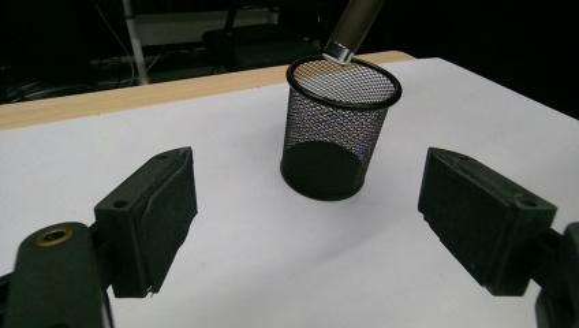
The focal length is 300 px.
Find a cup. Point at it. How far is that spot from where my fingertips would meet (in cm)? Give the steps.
Where the fingertips would meet: at (316, 169), depth: about 11.2 cm
Cup: at (327, 160), depth: about 23.8 cm
Ahead = object depth - fingertip depth = 23.8 - 11.2 = 12.6 cm
Right of the fingertips: about 2.0 cm
Down from the fingertips: about -0.5 cm
Total distance = sqrt(ahead^2 + right^2 + down^2) = sqrt(12.6^2 + 2.0^2 + (-0.5)^2) = 12.8 cm
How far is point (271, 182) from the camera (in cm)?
27.5
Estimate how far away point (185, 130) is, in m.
0.323
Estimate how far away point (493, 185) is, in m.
0.078
